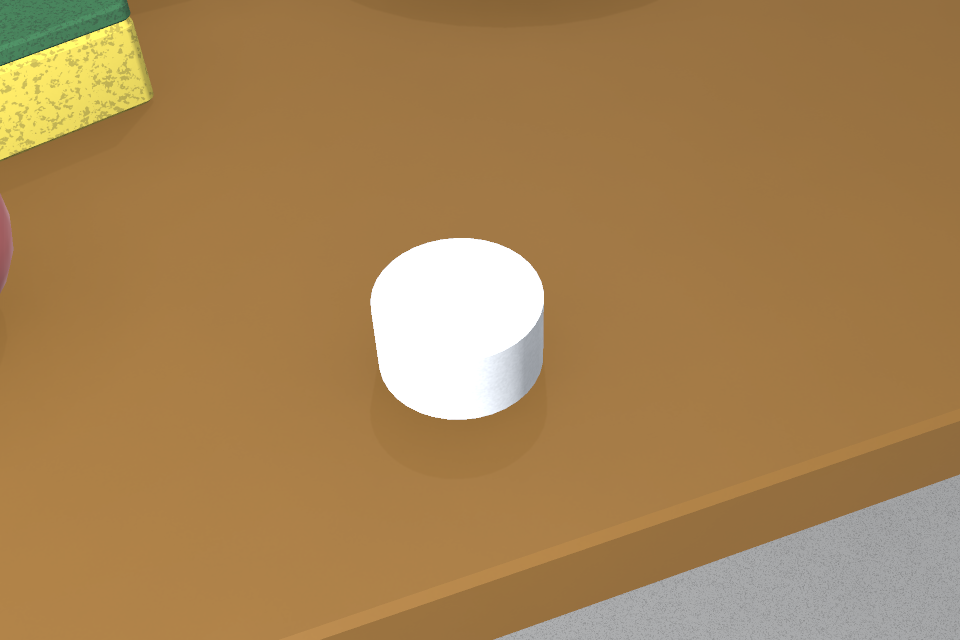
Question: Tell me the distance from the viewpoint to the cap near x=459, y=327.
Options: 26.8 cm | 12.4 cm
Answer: 26.8 cm

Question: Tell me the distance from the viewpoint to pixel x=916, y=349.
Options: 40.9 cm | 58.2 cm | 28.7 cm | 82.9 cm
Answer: 28.7 cm

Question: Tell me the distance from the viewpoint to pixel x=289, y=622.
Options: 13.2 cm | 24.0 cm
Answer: 24.0 cm

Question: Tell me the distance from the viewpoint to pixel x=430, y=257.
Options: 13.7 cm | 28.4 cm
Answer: 28.4 cm

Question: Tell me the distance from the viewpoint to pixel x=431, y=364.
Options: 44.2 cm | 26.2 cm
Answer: 26.2 cm

